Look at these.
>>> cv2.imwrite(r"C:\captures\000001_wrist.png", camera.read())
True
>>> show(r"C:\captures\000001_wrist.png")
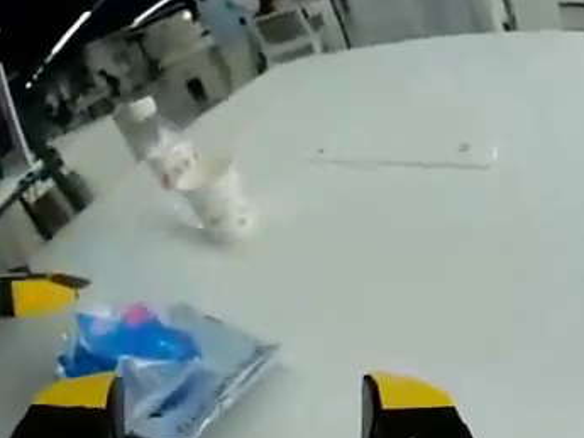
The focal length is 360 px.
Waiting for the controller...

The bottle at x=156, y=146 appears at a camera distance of 0.384 meters.
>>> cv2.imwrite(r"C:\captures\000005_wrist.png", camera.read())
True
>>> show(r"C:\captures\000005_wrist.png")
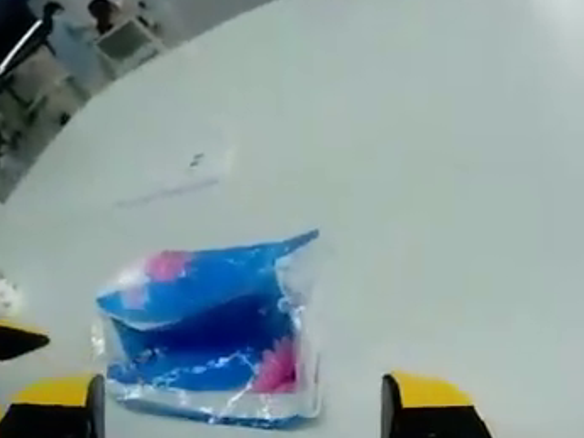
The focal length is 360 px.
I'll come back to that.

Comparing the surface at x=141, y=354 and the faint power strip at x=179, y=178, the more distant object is the faint power strip at x=179, y=178.
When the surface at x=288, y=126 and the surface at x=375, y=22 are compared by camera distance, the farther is the surface at x=375, y=22.
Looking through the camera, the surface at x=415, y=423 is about 0.076 meters away.
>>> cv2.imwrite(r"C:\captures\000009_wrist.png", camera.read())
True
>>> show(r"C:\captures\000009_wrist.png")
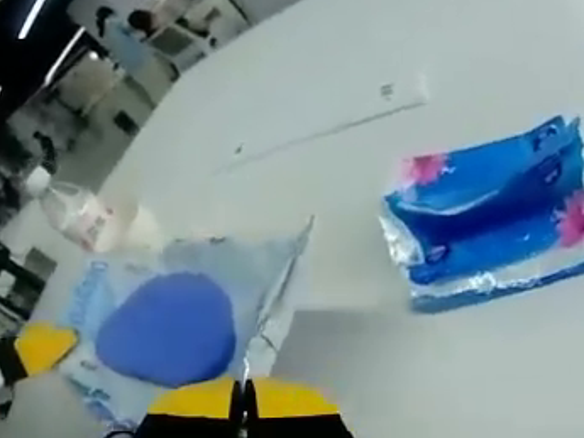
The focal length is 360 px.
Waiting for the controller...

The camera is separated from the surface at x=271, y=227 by 0.315 meters.
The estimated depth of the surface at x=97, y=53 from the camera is 4.107 meters.
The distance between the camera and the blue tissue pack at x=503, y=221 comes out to 0.180 meters.
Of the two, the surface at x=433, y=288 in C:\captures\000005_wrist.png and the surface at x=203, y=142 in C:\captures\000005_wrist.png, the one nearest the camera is the surface at x=433, y=288 in C:\captures\000005_wrist.png.
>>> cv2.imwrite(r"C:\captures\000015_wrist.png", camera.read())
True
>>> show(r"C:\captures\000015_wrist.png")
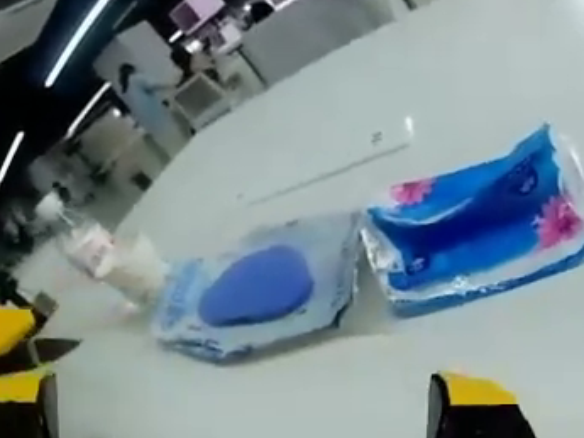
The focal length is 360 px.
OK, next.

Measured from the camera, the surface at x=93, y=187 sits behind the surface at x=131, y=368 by 4.472 meters.
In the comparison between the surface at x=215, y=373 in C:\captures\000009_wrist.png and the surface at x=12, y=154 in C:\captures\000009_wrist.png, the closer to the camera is the surface at x=215, y=373 in C:\captures\000009_wrist.png.
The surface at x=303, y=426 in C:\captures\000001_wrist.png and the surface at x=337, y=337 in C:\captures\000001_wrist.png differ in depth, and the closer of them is the surface at x=303, y=426 in C:\captures\000001_wrist.png.
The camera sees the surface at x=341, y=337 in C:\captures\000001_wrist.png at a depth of 0.251 meters.
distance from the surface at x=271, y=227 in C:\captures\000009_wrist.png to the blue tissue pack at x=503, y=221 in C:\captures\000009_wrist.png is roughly 0.194 meters
